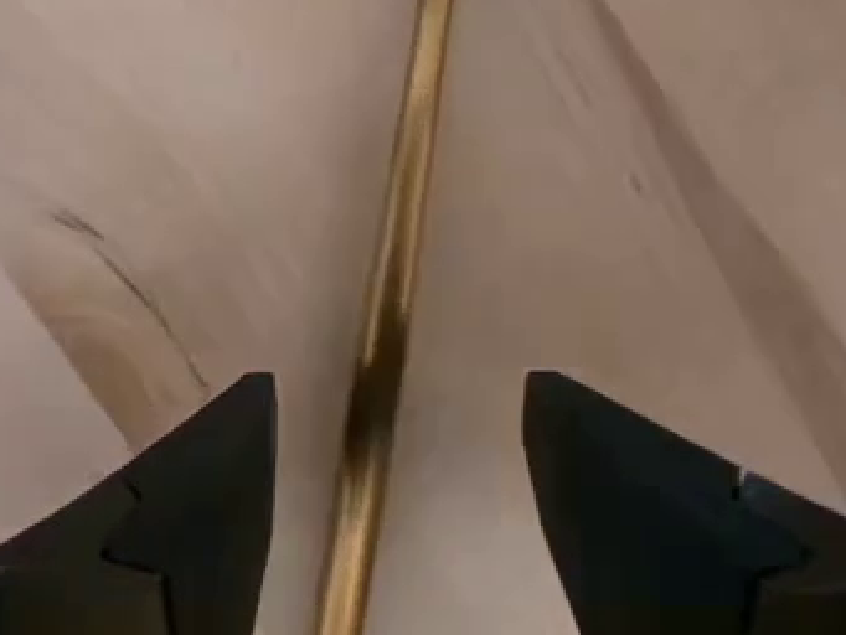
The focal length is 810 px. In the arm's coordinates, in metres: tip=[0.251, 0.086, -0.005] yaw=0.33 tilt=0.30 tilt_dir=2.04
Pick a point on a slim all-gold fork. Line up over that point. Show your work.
Slim all-gold fork: pixel (405, 184)
Going straight down, the gripper lands at: (411, 386)
Offset right in the image ≈ -0.001 m
Offset up in the image ≈ 0.029 m
Image right, in the arm's axes = (cos(yaw), sin(yaw)) = (cos(0.33), sin(0.33)) = (0.946, 0.324)
Image up, in the arm's axes = (-sin(yaw), cos(yaw)) = (-0.324, 0.946)
Move = offset right × image right + offset up × image up = -0.001 × (0.946, 0.324) + 0.029 × (-0.324, 0.946) = (-0.010, 0.027) m
New position = tip + move = (0.251, 0.086) + (-0.010, 0.027) = (0.241, 0.113) m
Length of the move = √((-0.010)² + 0.027²) = 0.029 m
Already lined up (within 0.02 m)? 0.029 ≥ 0.02, so no
